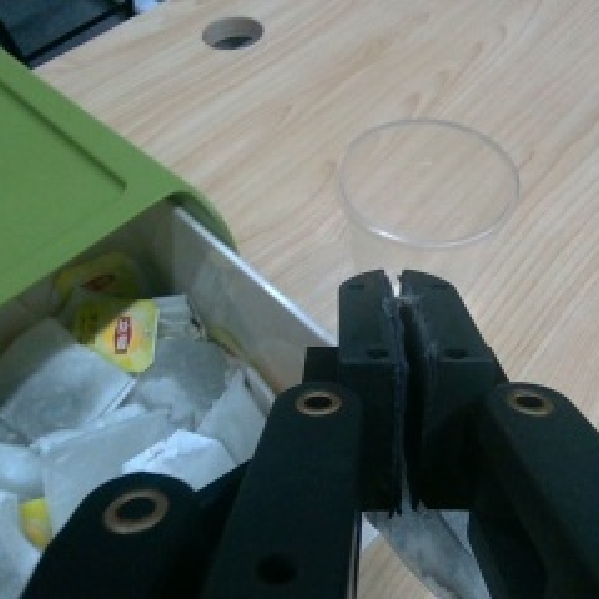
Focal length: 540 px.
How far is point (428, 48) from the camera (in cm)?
41.9
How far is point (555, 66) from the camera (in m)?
0.404
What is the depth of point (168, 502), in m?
0.058
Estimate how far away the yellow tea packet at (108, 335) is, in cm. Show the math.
True size ≈ 2.9 cm
Edges: (76, 335), (155, 335)
Apparent size = 155 - 76 = 79 px
Depth = focal length * true size / apparent size = 540 * 2.9 / 79 = 19.8 cm
